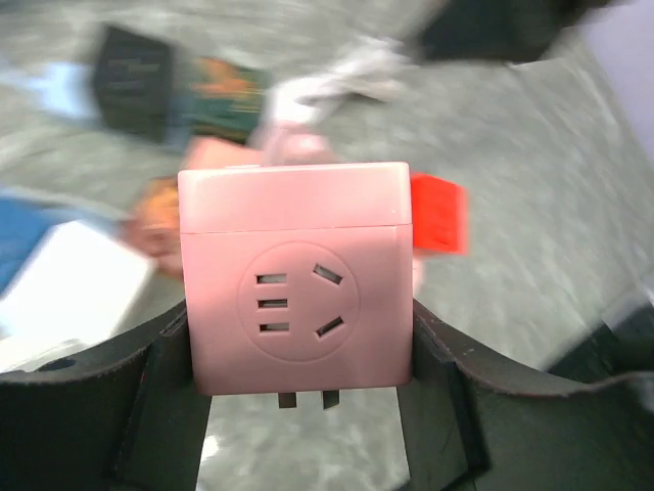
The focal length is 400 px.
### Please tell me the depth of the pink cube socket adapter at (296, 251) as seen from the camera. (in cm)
10.2

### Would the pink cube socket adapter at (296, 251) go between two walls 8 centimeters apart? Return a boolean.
True

